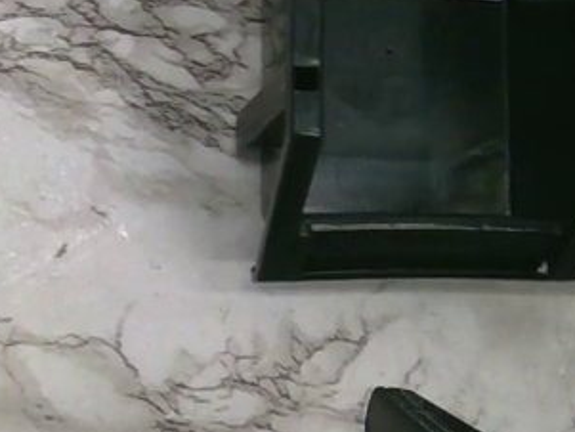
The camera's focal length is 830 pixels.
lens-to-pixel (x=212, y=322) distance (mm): 308
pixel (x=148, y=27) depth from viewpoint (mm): 315
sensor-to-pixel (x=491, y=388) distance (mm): 335
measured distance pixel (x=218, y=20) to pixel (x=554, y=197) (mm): 140
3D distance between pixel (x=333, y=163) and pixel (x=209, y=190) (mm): 48
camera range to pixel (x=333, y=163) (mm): 324
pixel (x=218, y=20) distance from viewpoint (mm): 322
